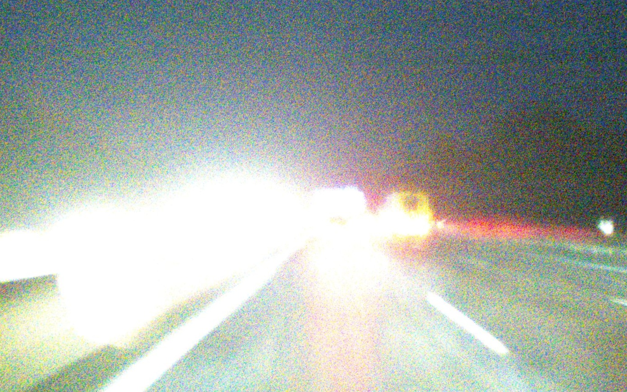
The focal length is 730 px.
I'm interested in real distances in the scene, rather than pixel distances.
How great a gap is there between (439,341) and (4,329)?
525 cm

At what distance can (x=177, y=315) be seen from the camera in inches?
469

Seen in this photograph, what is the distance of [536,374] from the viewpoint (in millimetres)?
7224

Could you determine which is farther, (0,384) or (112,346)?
(112,346)

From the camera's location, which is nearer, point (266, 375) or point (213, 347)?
point (266, 375)

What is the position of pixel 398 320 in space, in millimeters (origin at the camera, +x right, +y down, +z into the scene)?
(1282, 1785, 10992)

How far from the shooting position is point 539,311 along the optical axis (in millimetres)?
12334

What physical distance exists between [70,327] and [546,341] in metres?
5.92

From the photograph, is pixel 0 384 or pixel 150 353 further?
pixel 150 353

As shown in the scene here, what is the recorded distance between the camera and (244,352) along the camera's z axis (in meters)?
8.48

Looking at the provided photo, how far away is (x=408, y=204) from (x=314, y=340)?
199 ft

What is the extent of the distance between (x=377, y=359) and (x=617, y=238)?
2840 centimetres

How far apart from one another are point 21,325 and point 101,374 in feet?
2.89

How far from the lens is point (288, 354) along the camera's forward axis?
8440 millimetres

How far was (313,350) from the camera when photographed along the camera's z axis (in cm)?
861

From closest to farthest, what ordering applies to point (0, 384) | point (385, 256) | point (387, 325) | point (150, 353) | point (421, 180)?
1. point (0, 384)
2. point (150, 353)
3. point (387, 325)
4. point (385, 256)
5. point (421, 180)

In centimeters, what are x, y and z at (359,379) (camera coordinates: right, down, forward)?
(45, 172, 712)

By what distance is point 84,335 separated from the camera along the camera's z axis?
27.3ft

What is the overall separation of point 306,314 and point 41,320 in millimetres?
4891

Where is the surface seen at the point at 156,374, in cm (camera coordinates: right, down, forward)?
(-156, 170, 732)

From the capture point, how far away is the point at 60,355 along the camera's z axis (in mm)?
7468

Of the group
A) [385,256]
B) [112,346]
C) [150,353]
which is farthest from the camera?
[385,256]

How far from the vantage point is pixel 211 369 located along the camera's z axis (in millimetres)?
7487
